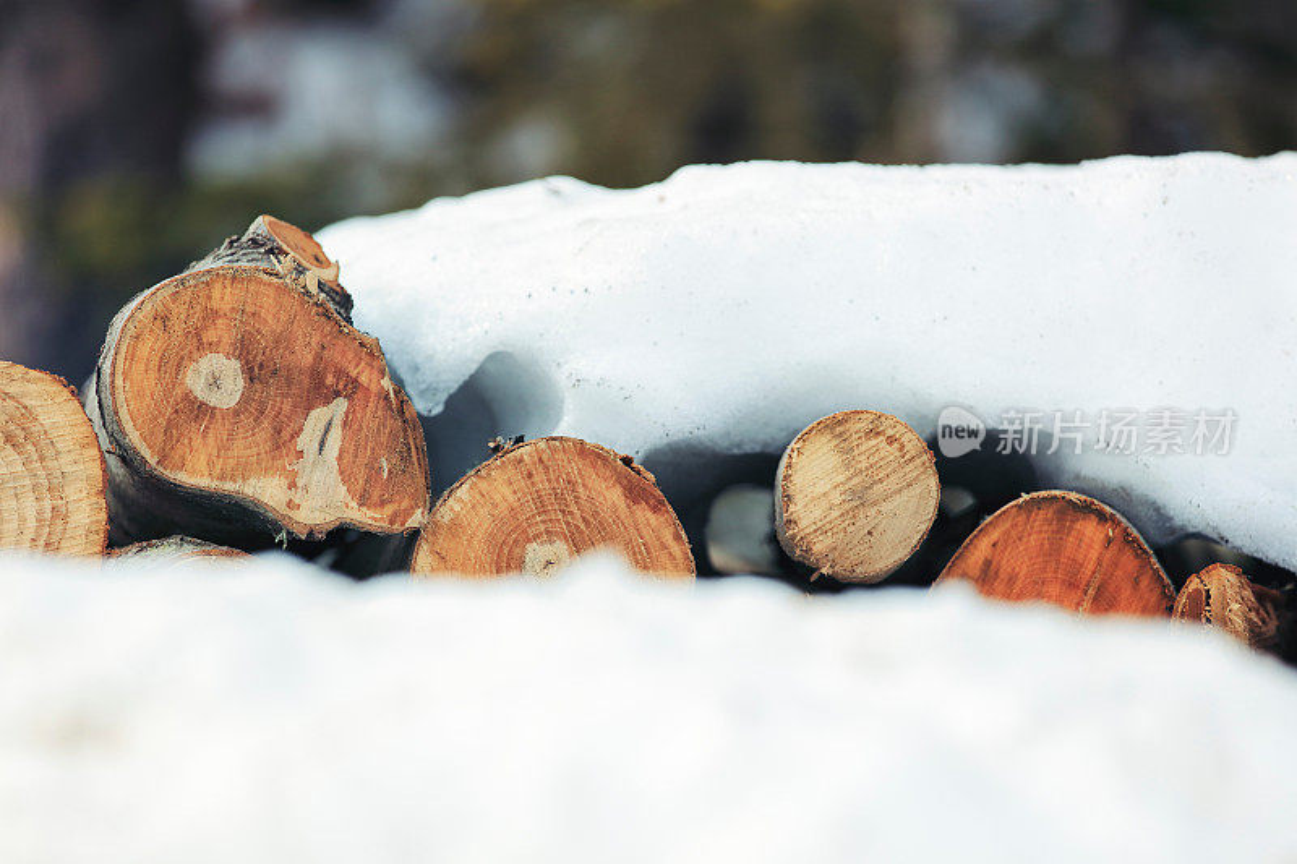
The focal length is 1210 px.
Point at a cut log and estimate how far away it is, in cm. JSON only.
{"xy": [252, 406], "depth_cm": 73.5}
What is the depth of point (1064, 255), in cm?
83.9
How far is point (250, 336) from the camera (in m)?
0.737
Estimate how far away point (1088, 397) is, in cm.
81.3
